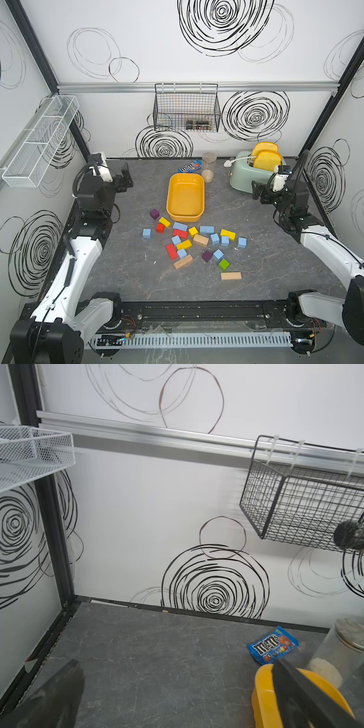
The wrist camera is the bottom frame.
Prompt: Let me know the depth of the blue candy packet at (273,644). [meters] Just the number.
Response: 0.519

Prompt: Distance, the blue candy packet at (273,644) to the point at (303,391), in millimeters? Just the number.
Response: 518

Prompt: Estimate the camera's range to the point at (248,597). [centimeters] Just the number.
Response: 60.6

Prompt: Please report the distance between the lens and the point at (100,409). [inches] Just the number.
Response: 15.9

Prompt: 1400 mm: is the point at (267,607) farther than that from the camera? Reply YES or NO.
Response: NO

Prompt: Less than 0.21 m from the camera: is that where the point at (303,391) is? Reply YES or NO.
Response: NO

